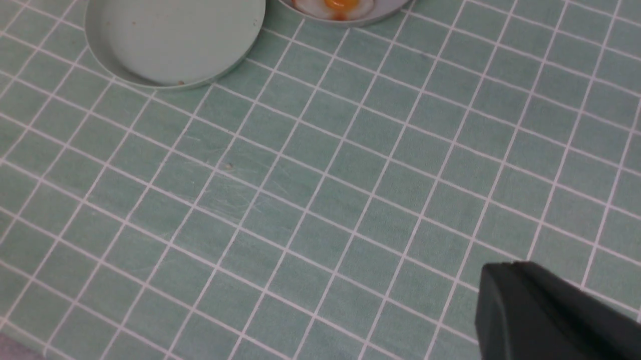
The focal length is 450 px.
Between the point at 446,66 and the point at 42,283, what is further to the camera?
the point at 446,66

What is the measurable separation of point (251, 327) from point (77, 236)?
0.184m

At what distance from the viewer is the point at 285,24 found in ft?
1.588

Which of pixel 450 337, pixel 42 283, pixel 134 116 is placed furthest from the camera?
pixel 134 116

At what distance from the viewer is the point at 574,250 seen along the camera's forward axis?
15.52 inches

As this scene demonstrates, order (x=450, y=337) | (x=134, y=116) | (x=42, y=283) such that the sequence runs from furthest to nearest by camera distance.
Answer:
1. (x=134, y=116)
2. (x=42, y=283)
3. (x=450, y=337)

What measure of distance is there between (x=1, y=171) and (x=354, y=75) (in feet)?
1.177

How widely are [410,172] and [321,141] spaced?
3.55 inches

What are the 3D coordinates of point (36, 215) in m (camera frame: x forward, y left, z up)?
(0.427, 0.274, -0.026)

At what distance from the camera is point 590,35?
463mm

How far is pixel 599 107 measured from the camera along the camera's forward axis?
1.431ft

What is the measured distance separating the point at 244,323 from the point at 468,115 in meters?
0.283

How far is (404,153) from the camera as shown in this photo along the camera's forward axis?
43.1cm

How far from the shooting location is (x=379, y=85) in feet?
1.494

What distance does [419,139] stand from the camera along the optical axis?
1.425ft

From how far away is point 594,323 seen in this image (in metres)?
0.085

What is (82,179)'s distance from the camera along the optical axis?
436 mm

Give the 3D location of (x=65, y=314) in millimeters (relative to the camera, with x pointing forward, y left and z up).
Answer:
(397, 230, -110)

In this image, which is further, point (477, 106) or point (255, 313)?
point (477, 106)

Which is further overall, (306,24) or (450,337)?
(306,24)

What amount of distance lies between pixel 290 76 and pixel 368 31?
9.5cm

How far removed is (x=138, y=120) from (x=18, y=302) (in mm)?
196

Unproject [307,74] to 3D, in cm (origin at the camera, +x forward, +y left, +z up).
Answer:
(46.3, 2.3, 11.6)
